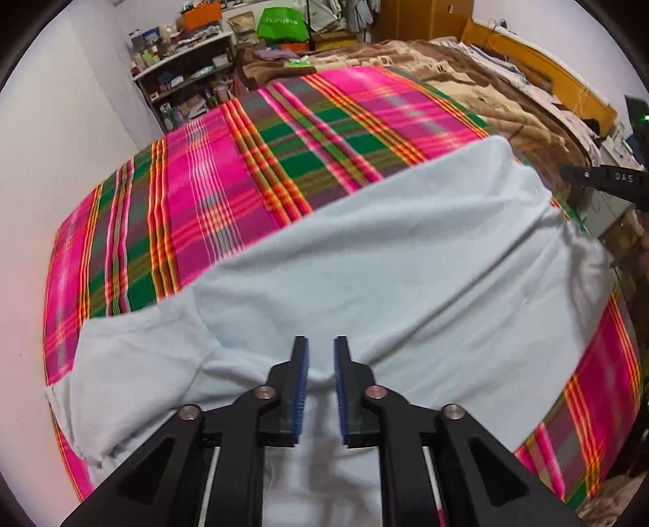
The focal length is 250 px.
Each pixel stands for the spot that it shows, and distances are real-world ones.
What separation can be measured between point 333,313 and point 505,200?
0.178 meters

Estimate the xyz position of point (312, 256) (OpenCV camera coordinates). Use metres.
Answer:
(-0.007, -0.014, 0.162)

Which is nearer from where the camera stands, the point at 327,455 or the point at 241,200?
the point at 327,455

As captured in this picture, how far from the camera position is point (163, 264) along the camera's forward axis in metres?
0.184

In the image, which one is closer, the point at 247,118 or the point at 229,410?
the point at 229,410

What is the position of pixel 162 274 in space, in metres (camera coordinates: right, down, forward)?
(-0.135, -0.002, 0.179)

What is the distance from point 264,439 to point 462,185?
22.0 centimetres

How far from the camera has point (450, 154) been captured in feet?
0.629

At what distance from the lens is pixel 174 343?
0.466 feet

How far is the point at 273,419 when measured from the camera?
0.216 ft

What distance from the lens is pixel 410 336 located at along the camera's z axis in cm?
13.6

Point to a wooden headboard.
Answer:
[559, 68]

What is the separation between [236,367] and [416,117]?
1.022 feet

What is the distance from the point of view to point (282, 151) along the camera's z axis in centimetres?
22.5

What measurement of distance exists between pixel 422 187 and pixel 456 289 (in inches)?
3.42

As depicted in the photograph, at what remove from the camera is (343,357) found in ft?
0.325

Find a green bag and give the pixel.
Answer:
(283, 24)

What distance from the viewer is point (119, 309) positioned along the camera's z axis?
0.170 meters

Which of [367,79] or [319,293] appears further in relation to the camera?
[367,79]

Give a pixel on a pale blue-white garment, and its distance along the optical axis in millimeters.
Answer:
(365, 276), 156 millimeters
